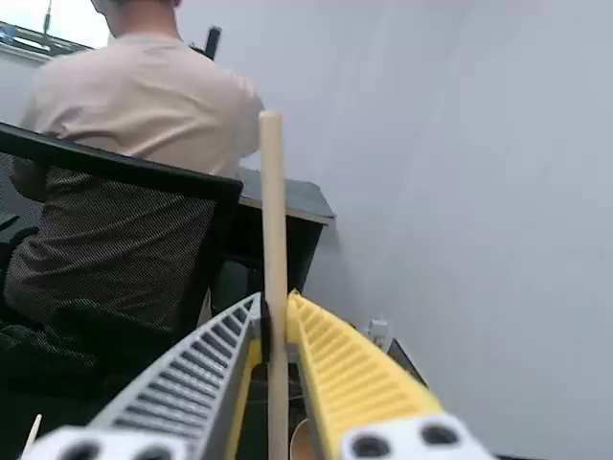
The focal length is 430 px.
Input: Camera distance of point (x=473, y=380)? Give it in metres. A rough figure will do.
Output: 1.00m
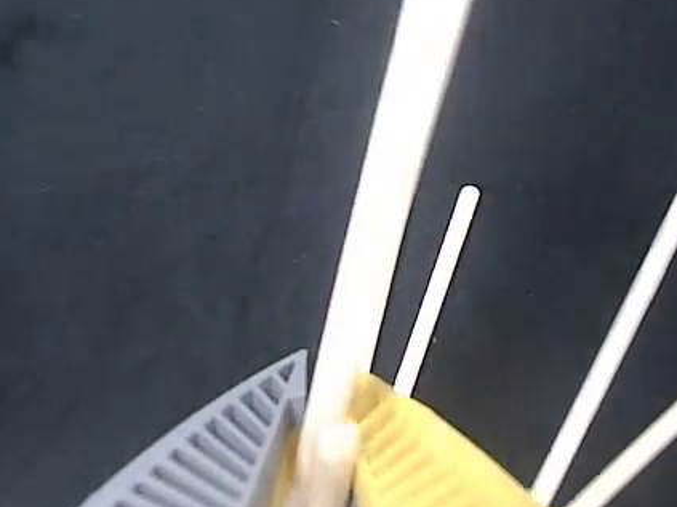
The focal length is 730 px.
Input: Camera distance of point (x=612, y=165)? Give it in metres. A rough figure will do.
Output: 0.22m
